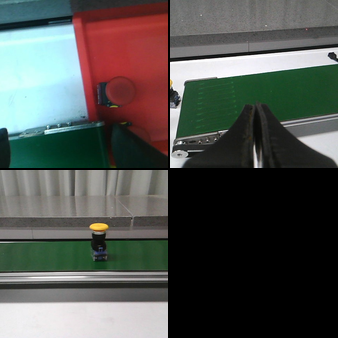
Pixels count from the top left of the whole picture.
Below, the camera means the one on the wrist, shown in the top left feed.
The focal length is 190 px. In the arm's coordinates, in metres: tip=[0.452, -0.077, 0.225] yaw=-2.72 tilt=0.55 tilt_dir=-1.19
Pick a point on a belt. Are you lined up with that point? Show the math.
Belt: at (59, 159)
Where the gripper would land: (60, 132)
Error right in the image: about -0.001 m
Error up in the image: about -0.031 m
Image right, in the arm's axes = (cos(yaw), sin(yaw)) = (cos(-2.72), sin(-2.72)) = (-0.912, -0.409)
Image up, in the arm's axes = (-sin(yaw), cos(yaw)) = (0.409, -0.912)
Move = error right * image right + error up * image up = -0.001 * (-0.912, -0.409) + (-0.031) * (0.409, -0.912) = (-0.012, 0.029) m
Target = tip + move = (0.452, -0.077) + (-0.012, 0.029) = (0.440, -0.048) m
Length of the move = sqrt((-0.012)^2 + 0.029^2) = 0.031 m
Lined up (within 0.02 m)? 0.031 >= 0.02, so no
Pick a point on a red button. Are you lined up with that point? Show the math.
Red button: at (118, 91)
Where the gripper would land: (60, 132)
Error right in the image: about 0.075 m
Error up in the image: about 0.050 m
Image right, in the arm's axes = (cos(yaw), sin(yaw)) = (cos(-2.72), sin(-2.72)) = (-0.912, -0.409)
Image up, in the arm's axes = (-sin(yaw), cos(yaw)) = (0.409, -0.912)
Move = error right * image right + error up * image up = 0.075 * (-0.912, -0.409) + 0.050 * (0.409, -0.912) = (-0.048, -0.076) m
Target = tip + move = (0.452, -0.077) + (-0.048, -0.076) = (0.404, -0.153) m
Length of the move = sqrt((-0.048)^2 + (-0.076)^2) = 0.090 m
Lined up (within 0.02 m)? 0.090 >= 0.02, so no
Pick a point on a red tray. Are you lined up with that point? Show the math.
Red tray: at (130, 50)
Where the gripper would land: (60, 132)
Error right in the image: about 0.122 m
Error up in the image: about 0.132 m
Image right, in the arm's axes = (cos(yaw), sin(yaw)) = (cos(-2.72), sin(-2.72)) = (-0.912, -0.409)
Image up, in the arm's axes = (-sin(yaw), cos(yaw)) = (0.409, -0.912)
Move = error right * image right + error up * image up = 0.122 * (-0.912, -0.409) + 0.132 * (0.409, -0.912) = (-0.057, -0.170) m
Target = tip + move = (0.452, -0.077) + (-0.057, -0.170) = (0.395, -0.247) m
Length of the move = sqrt((-0.057)^2 + (-0.170)^2) = 0.179 m
Lined up (within 0.02 m)? 0.179 >= 0.02, so no
